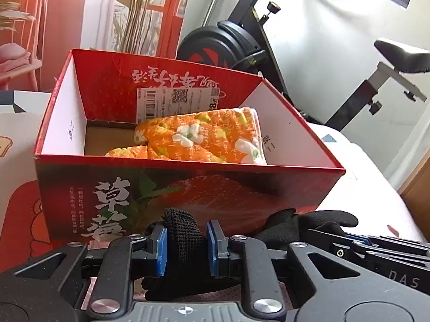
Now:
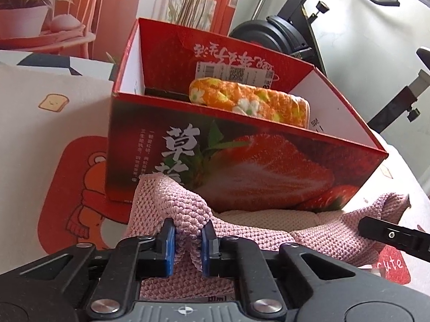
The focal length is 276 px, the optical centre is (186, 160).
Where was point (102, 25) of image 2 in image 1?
[47, 50]
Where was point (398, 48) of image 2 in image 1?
[355, 40]
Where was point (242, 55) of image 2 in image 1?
[184, 76]
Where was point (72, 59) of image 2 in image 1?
[16, 93]
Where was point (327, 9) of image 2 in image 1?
[278, 9]
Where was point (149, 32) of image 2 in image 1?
[84, 63]
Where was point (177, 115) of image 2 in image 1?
[103, 169]
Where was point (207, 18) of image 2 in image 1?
[155, 31]
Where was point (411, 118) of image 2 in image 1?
[373, 111]
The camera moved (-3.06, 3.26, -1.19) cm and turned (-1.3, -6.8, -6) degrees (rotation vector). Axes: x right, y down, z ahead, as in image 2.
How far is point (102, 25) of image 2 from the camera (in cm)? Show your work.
Same point in image 1: (47, 50)
Lens distortion: too large to triangulate
Depth by eye: about 68.9 cm
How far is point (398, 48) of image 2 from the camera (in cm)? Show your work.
Same point in image 1: (355, 40)
Lens distortion: too large to triangulate
Depth by eye: about 83.7 cm
